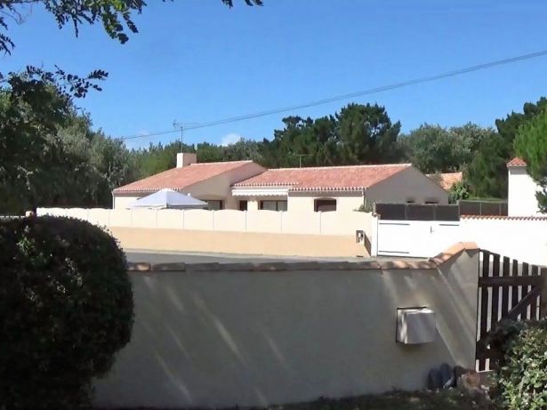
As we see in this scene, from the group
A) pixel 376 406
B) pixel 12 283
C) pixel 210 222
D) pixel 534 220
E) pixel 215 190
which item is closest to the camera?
pixel 12 283

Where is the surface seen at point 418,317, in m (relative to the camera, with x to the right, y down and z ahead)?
(1.37, 1.07, 7.82)

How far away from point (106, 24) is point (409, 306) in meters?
3.80

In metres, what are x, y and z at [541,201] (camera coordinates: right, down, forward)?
(6.38, -0.08, 19.66)

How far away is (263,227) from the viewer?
112ft

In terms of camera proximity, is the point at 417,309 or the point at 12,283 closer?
the point at 12,283

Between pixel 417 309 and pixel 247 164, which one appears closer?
pixel 417 309

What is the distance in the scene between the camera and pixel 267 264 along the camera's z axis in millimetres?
7319

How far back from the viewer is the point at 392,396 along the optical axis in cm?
763

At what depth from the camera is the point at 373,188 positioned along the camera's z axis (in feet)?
133

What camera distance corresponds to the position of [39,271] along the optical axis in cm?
530

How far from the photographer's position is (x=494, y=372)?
5.87 meters

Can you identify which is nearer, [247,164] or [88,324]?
[88,324]

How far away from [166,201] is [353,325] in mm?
30180

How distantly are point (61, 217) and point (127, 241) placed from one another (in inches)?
1379

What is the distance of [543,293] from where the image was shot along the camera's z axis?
9.12m

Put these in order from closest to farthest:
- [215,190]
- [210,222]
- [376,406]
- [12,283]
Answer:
[12,283] → [376,406] → [210,222] → [215,190]

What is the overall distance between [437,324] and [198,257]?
23663mm

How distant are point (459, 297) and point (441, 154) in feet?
218

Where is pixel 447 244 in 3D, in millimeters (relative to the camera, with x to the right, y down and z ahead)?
(5611, 1260, 26602)

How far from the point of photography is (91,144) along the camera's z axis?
5295 cm

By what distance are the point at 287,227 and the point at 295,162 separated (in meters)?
27.3

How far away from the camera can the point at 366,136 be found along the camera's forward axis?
190 ft
